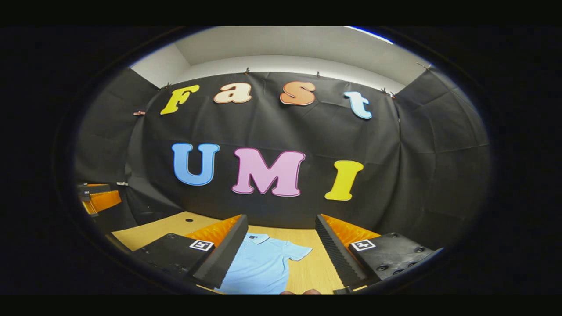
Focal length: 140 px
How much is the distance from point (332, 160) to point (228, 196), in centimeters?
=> 59.7 centimetres
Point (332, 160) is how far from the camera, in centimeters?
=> 69.1 centimetres
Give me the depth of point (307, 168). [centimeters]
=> 69.8 centimetres
